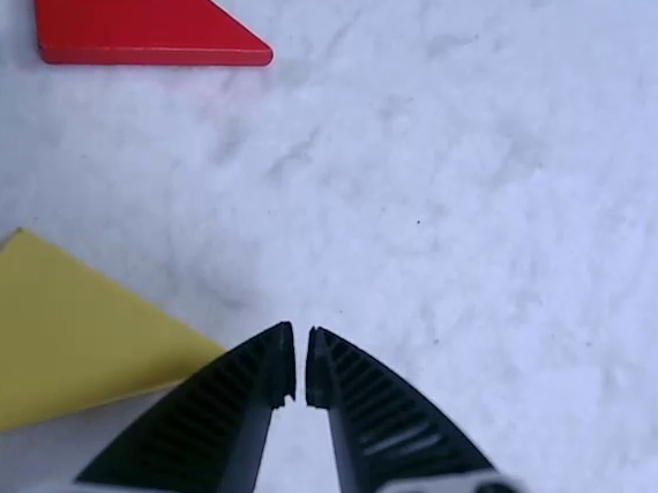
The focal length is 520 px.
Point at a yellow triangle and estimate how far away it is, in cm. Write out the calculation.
Location: (52, 331)
Edge pixels: (43, 239), (88, 407)
Size in pixels = sqrt((88 - 43)**2 + (407 - 239)**2) = 174 px
Real size ~ 4.5 cm
Distance = focal length * real size / size in pixels = 520 * 4.5 / 174 = 13.4 cm
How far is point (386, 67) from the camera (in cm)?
18.9
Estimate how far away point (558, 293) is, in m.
0.188
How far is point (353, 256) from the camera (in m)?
0.168
